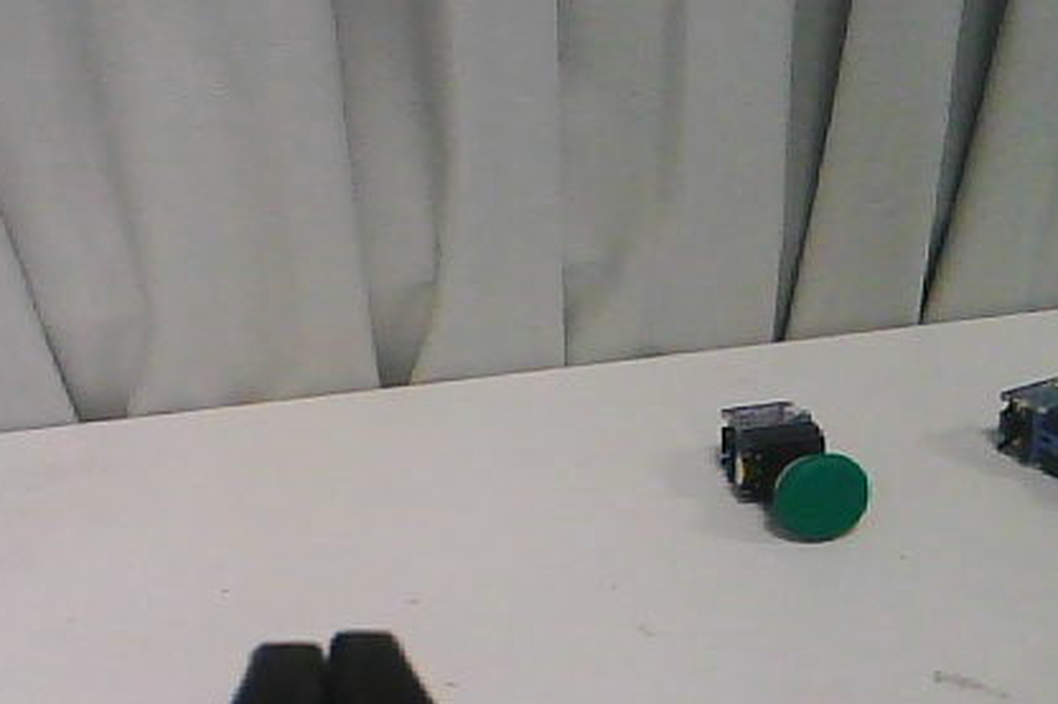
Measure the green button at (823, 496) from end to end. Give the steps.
Physical size ≈ 3.6 cm
Opposite edges: (774, 496), (868, 496)
Size in the image = 868 - 774 = 94 px
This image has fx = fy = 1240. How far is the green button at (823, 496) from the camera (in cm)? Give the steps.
Depth = focal length × physical size / size in the image = 1240 × 3.6 / 94 = 47.5 cm
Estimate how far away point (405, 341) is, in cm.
68.0
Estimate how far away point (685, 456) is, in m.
0.589
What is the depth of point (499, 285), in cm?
65.5
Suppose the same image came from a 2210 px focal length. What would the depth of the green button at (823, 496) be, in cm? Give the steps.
Depth = focal length × physical size / size in the image = 2210 × 3.6 / 94 = 84.6 cm
